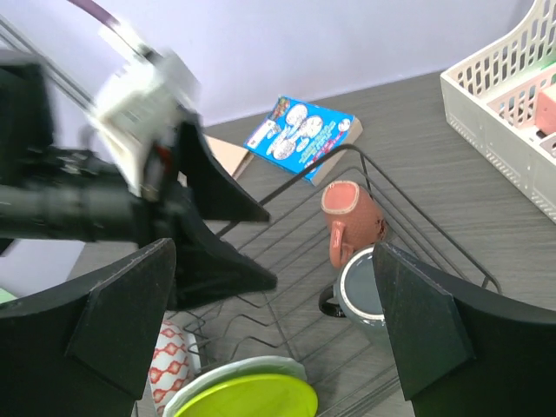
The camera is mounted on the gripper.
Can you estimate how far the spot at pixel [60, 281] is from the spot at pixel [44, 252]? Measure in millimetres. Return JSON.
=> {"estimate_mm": 76}
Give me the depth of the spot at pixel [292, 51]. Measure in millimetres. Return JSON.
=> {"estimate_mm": 608}
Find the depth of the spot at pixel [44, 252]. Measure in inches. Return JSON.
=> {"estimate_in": 29.0}
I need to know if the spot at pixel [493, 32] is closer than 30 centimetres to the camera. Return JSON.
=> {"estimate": false}
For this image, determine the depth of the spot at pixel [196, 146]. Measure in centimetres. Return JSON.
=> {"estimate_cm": 26.3}
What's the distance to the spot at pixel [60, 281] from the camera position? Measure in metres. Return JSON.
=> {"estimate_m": 0.758}
